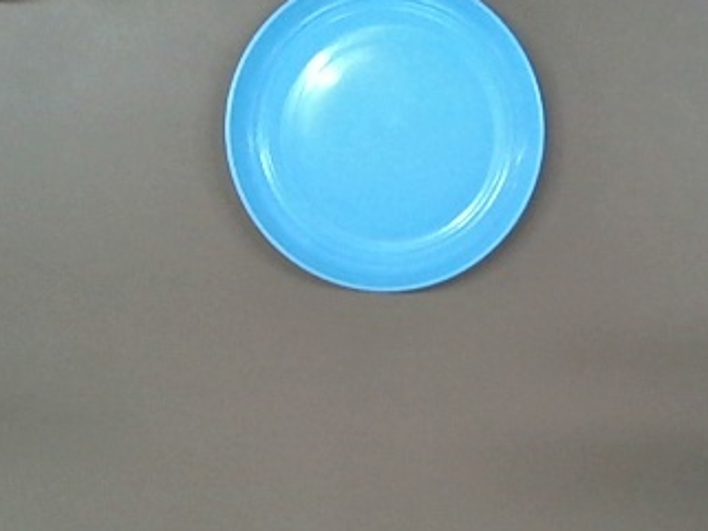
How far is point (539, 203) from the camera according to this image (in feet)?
1.821

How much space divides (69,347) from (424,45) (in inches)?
12.35

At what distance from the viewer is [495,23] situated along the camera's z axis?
0.521 m

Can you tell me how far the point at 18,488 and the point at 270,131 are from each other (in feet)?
1.023

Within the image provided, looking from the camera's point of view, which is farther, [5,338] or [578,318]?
[5,338]

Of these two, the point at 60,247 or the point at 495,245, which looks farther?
the point at 60,247

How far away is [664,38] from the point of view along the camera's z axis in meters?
0.533

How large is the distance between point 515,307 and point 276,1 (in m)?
0.251

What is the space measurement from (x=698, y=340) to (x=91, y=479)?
0.431m

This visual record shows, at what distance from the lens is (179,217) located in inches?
22.75

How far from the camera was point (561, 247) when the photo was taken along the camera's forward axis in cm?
55.8

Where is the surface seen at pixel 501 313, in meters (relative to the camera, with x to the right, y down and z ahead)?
(0.100, 0.033, 0.567)

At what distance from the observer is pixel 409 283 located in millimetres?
555

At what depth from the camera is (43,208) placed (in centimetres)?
58.5

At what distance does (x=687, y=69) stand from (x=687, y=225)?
0.101 meters

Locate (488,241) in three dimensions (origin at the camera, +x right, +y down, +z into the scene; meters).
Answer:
(0.087, -0.015, 0.546)

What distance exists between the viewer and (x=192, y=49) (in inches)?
22.10

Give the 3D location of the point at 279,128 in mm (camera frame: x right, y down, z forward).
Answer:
(-47, -87, 554)

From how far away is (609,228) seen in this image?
553 millimetres

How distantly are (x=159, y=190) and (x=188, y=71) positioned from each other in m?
0.080
